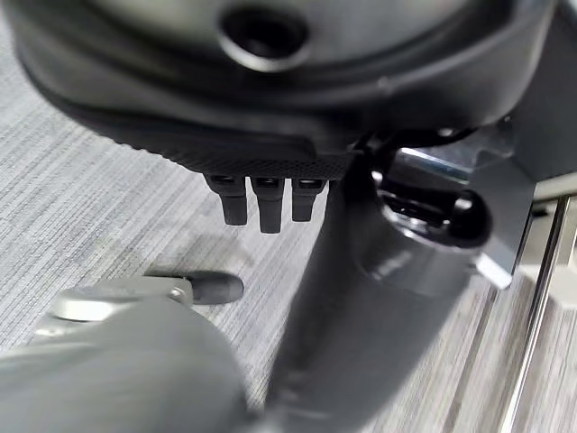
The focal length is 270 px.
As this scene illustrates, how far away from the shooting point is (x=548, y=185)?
0.771 meters

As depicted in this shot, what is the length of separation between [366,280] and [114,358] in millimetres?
172

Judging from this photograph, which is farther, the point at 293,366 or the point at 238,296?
the point at 238,296

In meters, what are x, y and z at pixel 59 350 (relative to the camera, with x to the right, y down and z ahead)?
(-0.145, 0.074, 0.161)

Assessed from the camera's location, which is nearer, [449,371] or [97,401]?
[97,401]

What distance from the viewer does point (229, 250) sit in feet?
2.000

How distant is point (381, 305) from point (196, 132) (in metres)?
0.066

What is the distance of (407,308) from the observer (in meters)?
0.076

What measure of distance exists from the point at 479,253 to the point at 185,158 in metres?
0.081

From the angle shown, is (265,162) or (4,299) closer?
(265,162)

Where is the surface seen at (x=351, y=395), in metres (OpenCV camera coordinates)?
(0.017, 0.059, 0.095)

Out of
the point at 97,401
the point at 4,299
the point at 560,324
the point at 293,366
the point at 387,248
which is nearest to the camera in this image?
the point at 387,248

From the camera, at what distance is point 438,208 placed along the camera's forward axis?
0.071m

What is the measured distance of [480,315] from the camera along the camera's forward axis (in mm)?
832

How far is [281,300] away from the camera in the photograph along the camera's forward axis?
2.104 feet

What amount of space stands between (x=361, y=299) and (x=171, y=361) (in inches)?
6.23

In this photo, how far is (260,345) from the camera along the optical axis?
0.616m

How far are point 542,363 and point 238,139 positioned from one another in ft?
4.201

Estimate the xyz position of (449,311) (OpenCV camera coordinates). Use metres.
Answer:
(0.044, 0.025, 0.081)

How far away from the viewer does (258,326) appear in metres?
0.618

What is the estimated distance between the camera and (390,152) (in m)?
0.066

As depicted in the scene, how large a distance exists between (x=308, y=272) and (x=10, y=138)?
28.05 inches

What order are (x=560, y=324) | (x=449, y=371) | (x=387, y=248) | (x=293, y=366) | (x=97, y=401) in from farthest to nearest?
(x=560, y=324)
(x=449, y=371)
(x=97, y=401)
(x=293, y=366)
(x=387, y=248)
